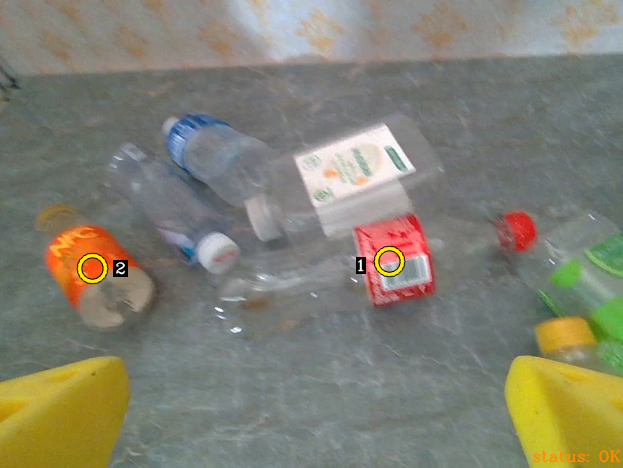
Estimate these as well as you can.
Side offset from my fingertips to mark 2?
Left 175 mm.
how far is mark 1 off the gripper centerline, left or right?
Right 50 mm.
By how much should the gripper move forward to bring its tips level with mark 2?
About 186 mm.
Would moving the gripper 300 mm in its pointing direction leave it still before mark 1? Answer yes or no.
No.
